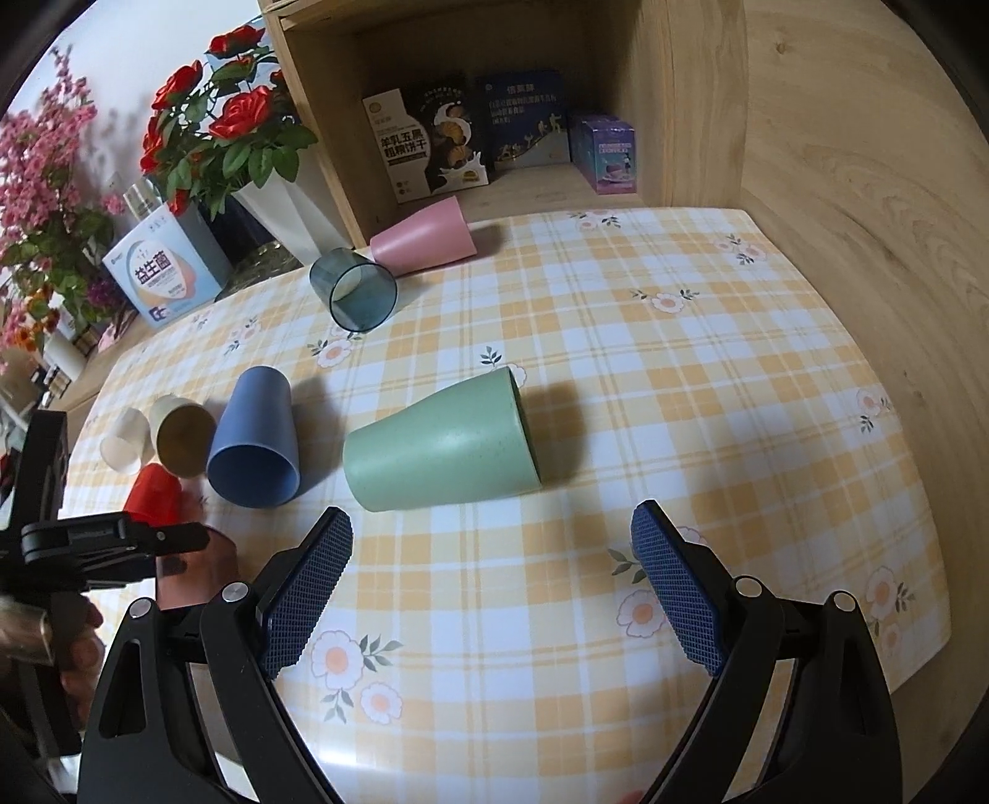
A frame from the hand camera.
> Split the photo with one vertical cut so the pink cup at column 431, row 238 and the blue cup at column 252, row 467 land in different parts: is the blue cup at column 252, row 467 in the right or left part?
left
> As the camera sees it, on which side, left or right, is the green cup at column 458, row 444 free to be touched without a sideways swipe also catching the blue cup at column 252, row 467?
right
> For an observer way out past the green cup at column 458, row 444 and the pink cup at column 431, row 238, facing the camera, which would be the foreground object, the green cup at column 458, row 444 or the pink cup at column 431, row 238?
the pink cup
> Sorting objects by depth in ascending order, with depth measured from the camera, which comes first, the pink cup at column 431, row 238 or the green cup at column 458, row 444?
the green cup
